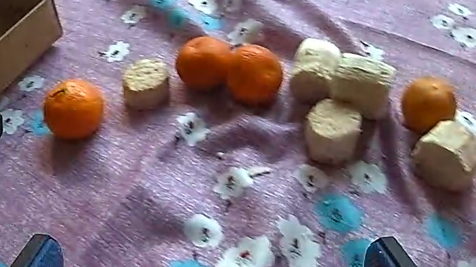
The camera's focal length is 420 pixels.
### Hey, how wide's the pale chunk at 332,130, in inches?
My estimate is 1.1 inches.

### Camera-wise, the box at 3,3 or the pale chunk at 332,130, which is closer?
That's the pale chunk.

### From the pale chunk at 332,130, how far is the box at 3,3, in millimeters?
Best guess: 295 millimeters.

